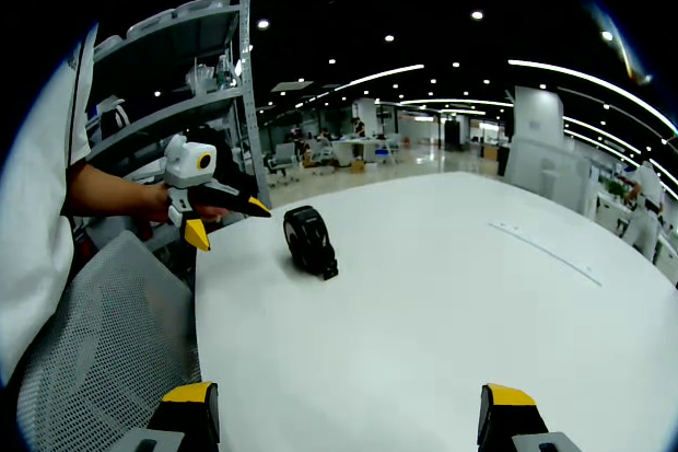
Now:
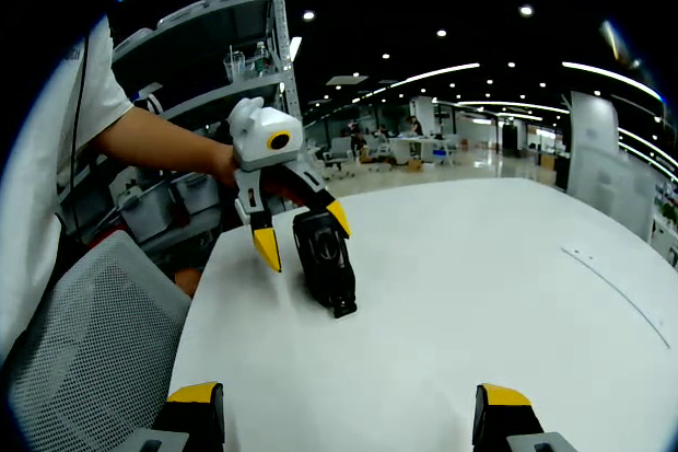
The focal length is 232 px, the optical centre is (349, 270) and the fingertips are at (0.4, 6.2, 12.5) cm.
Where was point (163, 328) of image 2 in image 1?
[173, 317]
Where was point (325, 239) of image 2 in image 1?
[314, 225]
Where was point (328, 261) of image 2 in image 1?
[318, 239]
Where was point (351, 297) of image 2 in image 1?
[332, 267]
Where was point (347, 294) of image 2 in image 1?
[330, 266]
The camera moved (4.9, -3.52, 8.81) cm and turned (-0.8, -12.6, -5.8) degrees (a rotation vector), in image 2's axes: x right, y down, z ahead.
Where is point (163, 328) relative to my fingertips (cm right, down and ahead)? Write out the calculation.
Same point in image 1: (173, 317)
Lens distortion: too large to triangulate
Estimated depth: about 22.5 cm
Right of the camera: about -24.4 cm
Down from the camera: about 7.6 cm
From the fingertips = (right, down, depth) - fingertips = (-24.4, 7.6, 22.5) - (0.4, 6.2, 12.5) = (-24.8, 1.4, 10.0) cm
Between the fingers? no
